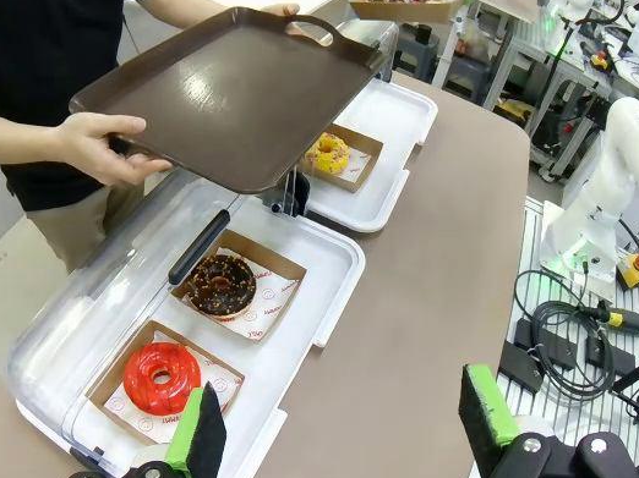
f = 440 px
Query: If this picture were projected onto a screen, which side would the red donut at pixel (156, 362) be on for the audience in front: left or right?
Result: Left.
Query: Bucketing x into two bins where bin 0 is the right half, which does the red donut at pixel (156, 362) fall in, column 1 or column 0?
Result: Column 1.
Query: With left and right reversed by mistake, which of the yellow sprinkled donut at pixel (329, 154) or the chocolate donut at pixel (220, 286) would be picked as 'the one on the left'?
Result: The yellow sprinkled donut.
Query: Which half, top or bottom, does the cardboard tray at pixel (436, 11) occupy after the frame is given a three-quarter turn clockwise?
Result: Top.
